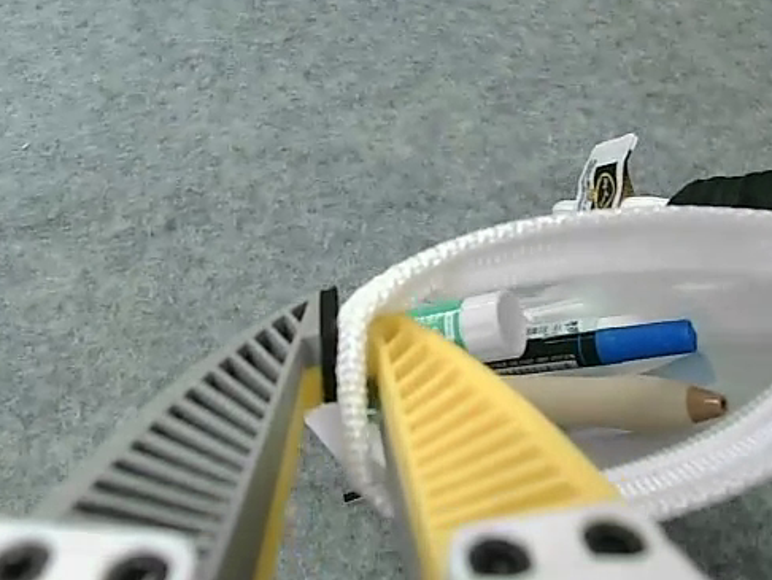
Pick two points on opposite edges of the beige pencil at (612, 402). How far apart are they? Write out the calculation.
Actual size ~ 1.0 cm
Opposite edges: (612, 375), (612, 428)
Size in pixels = 428 - 375 = 53 px
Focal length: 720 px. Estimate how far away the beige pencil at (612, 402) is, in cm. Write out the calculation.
Depth = focal length * actual size / size in pixels = 720 * 1.0 / 53 = 13.6 cm
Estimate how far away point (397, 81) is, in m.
0.408
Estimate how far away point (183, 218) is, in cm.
35.5
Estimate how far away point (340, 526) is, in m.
0.283
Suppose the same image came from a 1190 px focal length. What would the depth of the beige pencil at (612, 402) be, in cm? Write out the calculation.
Depth = focal length * actual size / size in pixels = 1190 * 1.0 / 53 = 22.5 cm
